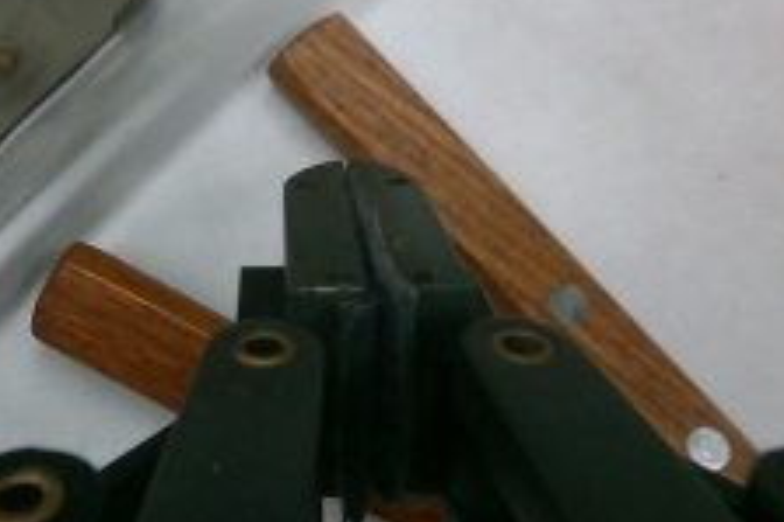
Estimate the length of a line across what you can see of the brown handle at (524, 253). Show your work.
Actual size ≈ 1.3 cm
Edges: (490, 288), (547, 231)
Size in pixels = sqrt((547 - 490)^2 + (288 - 231)^2) = 81 px
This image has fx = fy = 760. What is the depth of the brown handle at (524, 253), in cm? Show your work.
Distance from the camera = focal length * actual size / size in pixels = 760 * 1.3 / 81 = 12.2 cm
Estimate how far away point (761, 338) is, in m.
0.124
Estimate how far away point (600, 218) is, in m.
0.130
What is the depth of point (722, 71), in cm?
13.9
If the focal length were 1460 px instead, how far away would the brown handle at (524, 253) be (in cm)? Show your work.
Distance from the camera = focal length * actual size / size in pixels = 1460 * 1.3 / 81 = 23.4 cm
